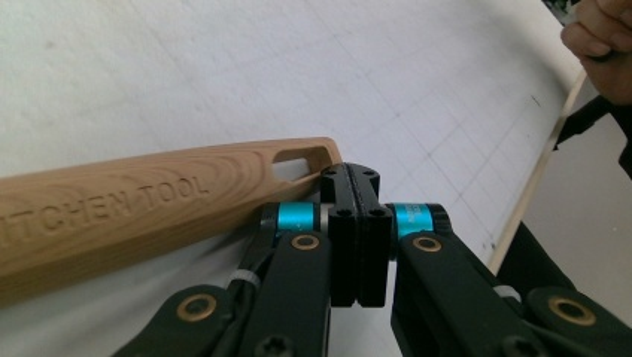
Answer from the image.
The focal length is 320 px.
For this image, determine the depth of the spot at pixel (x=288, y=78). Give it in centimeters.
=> 12.9 centimetres
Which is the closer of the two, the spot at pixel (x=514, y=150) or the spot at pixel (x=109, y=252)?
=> the spot at pixel (x=109, y=252)
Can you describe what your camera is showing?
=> A black gripper with its jaws together is beside the end of a brown, wood-look handle on a pale surface, with part of a person's hand at the upper right.
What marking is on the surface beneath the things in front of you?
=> Faint grid lines
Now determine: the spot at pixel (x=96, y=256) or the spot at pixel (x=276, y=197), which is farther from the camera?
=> the spot at pixel (x=276, y=197)
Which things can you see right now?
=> I can see my black and blue gripper, a wood-look handle, a pale work surface and part of a person's hand.
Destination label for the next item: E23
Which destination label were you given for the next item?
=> E23
